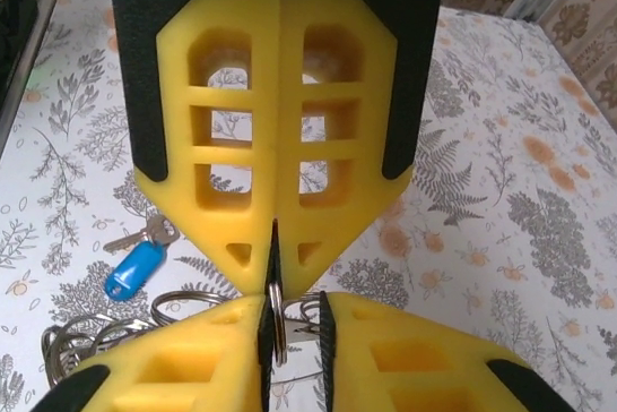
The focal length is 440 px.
To center on the silver key @ (161, 231), the arm must translate left.
The along-axis distance from the fingertips to the silver key @ (161, 231) works out to 205 millimetres.
